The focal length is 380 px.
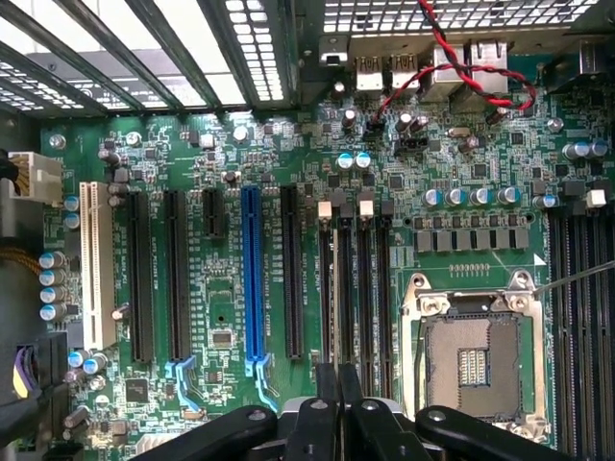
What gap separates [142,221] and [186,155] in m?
0.043

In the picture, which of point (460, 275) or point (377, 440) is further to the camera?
point (460, 275)

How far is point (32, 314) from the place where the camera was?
0.199 metres

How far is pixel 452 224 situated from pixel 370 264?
5.0cm

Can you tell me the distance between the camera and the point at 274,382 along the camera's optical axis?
0.204 metres

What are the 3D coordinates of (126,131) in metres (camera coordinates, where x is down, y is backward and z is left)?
(-0.057, -0.206, 0.099)

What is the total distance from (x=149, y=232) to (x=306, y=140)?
0.324ft

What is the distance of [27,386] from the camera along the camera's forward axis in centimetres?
16.5

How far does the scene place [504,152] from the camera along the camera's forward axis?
204mm

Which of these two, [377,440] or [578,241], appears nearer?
[377,440]

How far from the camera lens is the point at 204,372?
20.5cm

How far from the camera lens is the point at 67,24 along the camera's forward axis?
12.3 centimetres

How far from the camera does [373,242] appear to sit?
0.203 meters

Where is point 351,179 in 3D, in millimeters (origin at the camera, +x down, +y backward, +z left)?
(-30, -205, -24)

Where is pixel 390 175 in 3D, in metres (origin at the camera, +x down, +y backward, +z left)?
(-0.032, -0.205, -0.045)

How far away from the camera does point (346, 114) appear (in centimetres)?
19.3

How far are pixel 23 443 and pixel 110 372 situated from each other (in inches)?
1.77

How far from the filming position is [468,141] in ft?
0.635

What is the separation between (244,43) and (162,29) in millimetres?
28

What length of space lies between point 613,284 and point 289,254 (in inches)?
6.86
